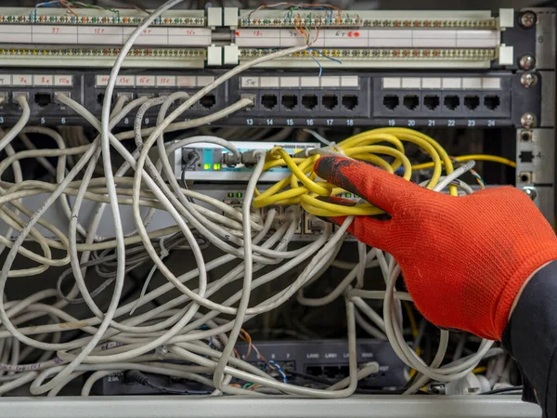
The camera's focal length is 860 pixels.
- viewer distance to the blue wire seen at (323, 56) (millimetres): 679
